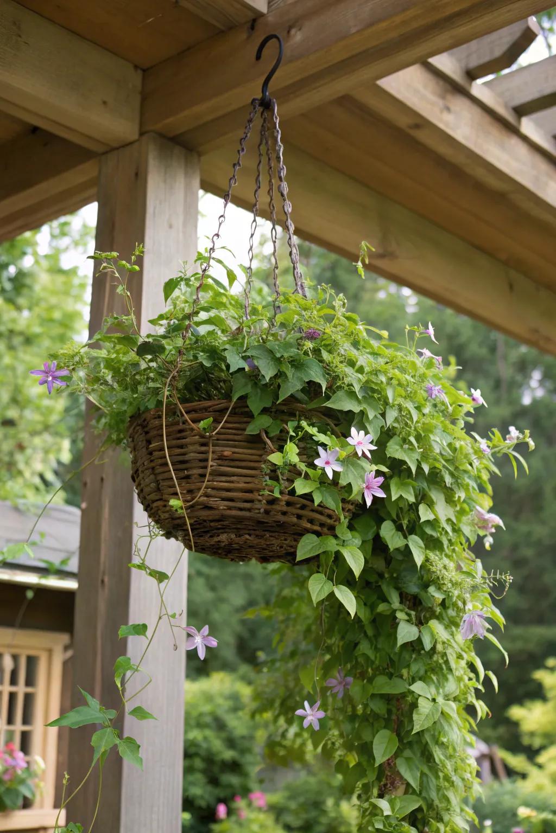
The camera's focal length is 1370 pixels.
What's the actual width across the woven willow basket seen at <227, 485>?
Roughly 1.1 feet.
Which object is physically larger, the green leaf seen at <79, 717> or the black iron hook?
The black iron hook, in real size.
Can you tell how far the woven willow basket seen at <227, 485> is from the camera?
Looks like 6.2 feet.
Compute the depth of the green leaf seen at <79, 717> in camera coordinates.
Around 6.2 feet.
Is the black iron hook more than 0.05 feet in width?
yes
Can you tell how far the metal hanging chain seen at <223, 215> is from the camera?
6.7 feet or so.
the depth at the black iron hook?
7.3 feet or so.
